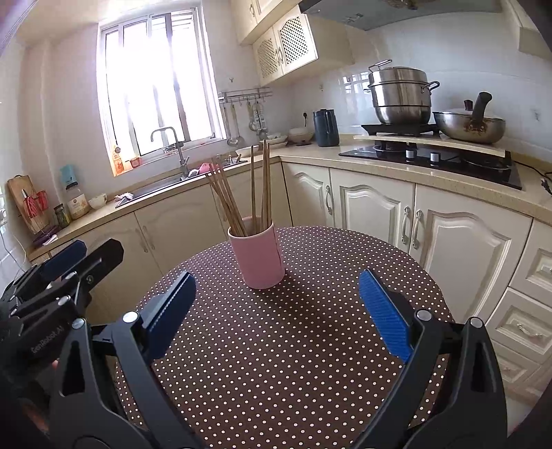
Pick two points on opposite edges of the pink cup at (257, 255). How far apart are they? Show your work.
True span ≈ 7.8 cm
Edges: (237, 261), (279, 249)
Apparent span = √((279 - 237)² + (261 - 249)²) = 44 px
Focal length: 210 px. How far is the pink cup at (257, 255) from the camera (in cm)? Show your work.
Depth = focal length · true span / apparent span = 210 · 7.8 / 44 = 37.2 cm
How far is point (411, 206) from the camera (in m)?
0.602
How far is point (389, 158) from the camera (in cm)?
73.0
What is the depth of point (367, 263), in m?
0.375
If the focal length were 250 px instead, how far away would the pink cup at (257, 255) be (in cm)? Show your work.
Depth = focal length · true span / apparent span = 250 · 7.8 / 44 = 44.3 cm
